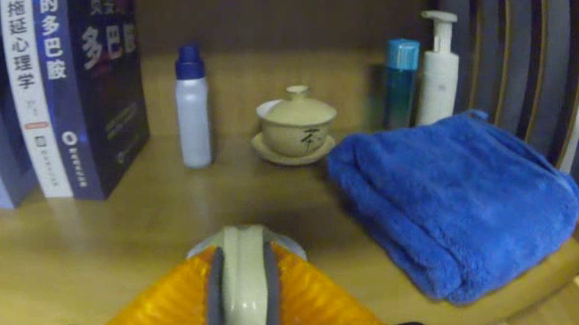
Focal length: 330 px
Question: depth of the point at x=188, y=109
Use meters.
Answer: 0.299 meters

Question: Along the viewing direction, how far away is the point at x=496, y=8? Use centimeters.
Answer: 26.2 centimeters

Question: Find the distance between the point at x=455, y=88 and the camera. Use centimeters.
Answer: 34.8 centimeters

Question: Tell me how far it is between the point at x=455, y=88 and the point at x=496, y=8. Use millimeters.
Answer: 122 millimeters

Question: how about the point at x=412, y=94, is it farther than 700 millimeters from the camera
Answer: no

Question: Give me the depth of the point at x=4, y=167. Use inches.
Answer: 8.4 inches

